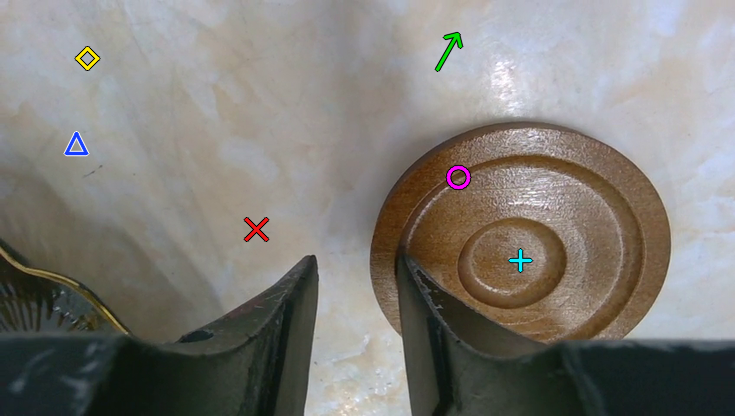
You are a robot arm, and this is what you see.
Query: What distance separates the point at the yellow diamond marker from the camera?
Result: The depth is 14.5 centimetres.
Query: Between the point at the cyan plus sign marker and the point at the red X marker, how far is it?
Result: ~11.1 centimetres
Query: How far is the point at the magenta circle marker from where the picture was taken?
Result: That's 13.7 centimetres.
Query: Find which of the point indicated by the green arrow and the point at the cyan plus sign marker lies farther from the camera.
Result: It's the point at the cyan plus sign marker.
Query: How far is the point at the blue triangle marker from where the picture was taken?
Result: 16.0 centimetres.
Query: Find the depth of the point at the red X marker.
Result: 16.4 centimetres, roughly.
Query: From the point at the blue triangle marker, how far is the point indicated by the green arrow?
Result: Approximately 16.2 centimetres.
